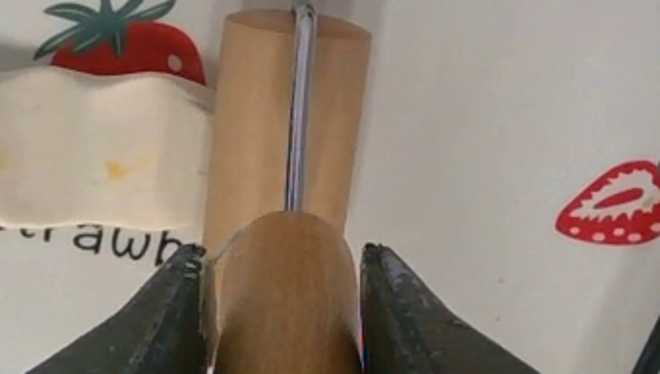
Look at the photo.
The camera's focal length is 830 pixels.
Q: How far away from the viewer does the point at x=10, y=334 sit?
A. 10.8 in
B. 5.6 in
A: A
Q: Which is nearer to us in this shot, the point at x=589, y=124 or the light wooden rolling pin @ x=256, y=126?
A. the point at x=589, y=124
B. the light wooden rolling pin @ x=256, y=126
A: B
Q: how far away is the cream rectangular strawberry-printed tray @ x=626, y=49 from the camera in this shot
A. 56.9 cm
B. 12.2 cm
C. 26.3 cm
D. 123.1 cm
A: C
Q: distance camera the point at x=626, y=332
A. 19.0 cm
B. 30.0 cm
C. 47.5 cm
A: B
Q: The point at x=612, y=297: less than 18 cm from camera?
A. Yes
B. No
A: B
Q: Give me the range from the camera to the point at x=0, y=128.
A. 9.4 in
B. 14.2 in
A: A
